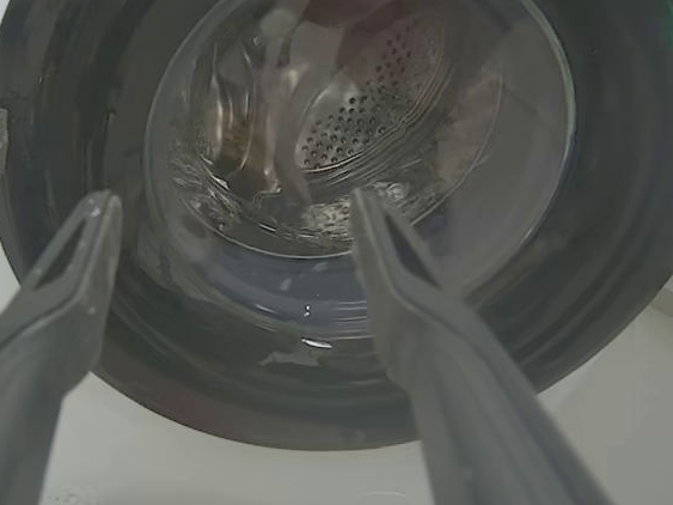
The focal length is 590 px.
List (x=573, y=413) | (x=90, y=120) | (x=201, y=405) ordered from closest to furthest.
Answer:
(x=90, y=120)
(x=201, y=405)
(x=573, y=413)

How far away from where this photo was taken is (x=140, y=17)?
32.6cm

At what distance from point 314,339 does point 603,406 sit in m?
0.899

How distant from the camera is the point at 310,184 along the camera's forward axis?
1.610 feet

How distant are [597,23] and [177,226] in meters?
0.323

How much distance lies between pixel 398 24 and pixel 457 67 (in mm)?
58

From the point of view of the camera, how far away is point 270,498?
0.647 m

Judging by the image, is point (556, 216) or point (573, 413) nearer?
point (556, 216)

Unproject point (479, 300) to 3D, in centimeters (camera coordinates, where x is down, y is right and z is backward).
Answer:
(3.8, 11.5, -50.9)

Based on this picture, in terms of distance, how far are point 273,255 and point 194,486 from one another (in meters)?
0.272

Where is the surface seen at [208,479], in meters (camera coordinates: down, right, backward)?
(0.227, -0.130, -0.613)

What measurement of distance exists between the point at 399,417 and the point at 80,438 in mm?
293

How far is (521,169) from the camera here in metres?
0.469

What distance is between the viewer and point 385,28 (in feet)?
1.332

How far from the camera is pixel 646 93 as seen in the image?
40.7cm

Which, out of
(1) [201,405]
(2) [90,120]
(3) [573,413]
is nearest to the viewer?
(2) [90,120]

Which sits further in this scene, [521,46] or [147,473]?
[147,473]

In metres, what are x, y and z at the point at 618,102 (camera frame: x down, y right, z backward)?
(-0.102, 0.189, -0.413)

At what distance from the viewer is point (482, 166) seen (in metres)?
0.487

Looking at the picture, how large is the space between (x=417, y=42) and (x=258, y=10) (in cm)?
11.8

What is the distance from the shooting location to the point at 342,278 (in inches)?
20.67

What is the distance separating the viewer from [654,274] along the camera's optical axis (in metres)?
0.483

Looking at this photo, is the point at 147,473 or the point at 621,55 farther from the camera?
the point at 147,473
